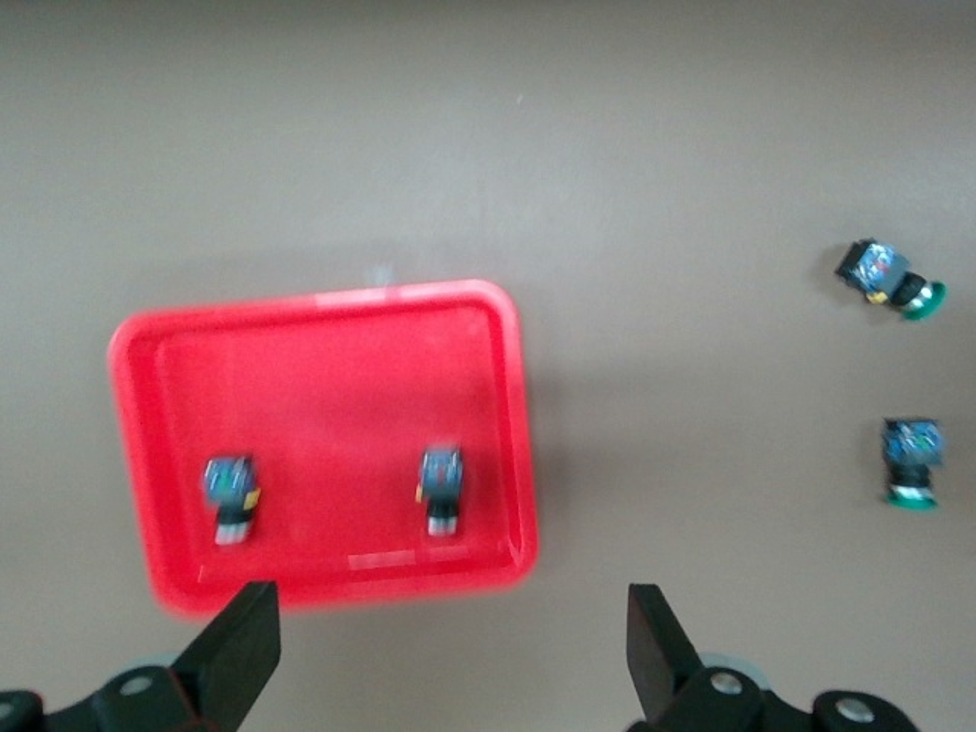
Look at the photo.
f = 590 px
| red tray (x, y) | (319, 382) |
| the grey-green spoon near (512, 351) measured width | not found |
